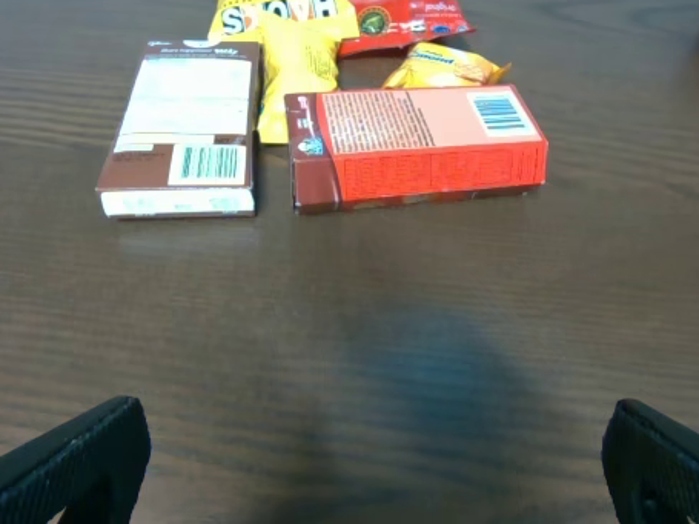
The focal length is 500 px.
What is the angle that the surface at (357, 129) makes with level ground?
Around 2°
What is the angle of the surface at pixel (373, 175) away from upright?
Around 13°
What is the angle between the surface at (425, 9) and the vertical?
Around 77°
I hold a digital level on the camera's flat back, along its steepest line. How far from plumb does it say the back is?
Around 53°
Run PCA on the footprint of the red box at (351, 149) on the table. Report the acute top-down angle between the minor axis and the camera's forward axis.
Around 9°
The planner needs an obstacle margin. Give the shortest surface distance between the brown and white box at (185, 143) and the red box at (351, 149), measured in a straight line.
Around 2 cm
